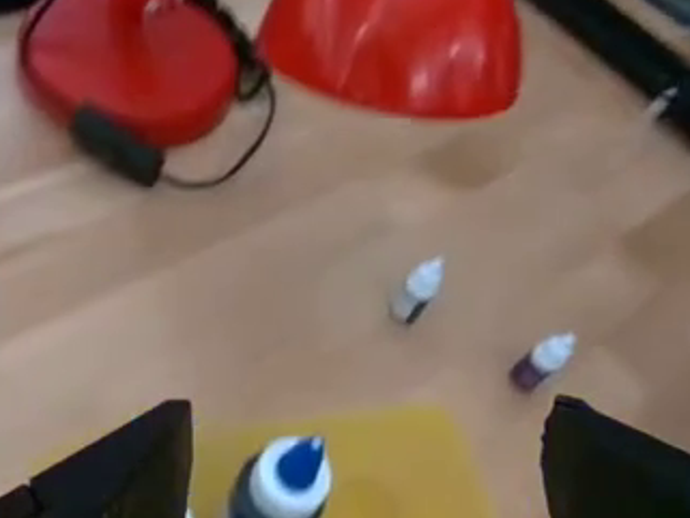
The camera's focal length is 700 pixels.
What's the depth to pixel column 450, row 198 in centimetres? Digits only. 52.3
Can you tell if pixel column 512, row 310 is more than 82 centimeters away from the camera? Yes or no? no
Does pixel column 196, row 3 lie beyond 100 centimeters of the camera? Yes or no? no
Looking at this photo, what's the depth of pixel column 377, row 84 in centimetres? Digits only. 28.7
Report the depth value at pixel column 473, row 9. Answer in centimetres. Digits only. 29.2
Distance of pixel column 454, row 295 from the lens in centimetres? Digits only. 46.2
